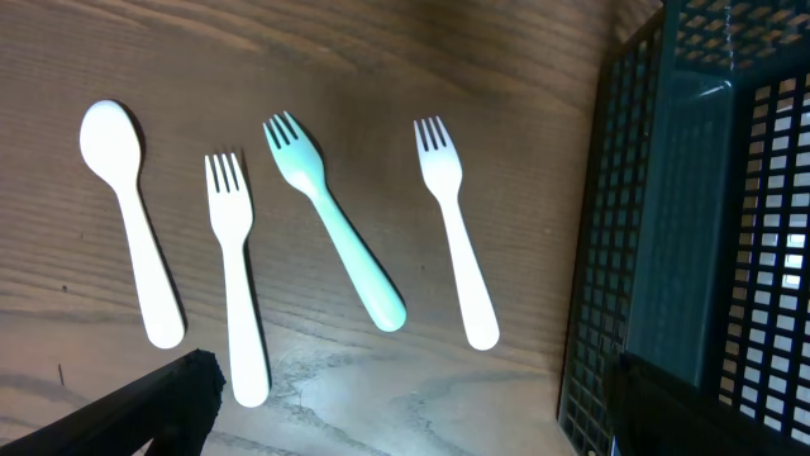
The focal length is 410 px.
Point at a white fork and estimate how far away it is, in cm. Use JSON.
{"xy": [229, 208], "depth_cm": 26.2}
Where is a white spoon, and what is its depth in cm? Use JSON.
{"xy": [108, 138], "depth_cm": 25.4}
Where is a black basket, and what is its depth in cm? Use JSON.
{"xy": [690, 297], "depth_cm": 28.9}
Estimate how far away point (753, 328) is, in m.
0.260
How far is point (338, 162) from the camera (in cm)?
27.1
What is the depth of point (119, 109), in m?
0.255
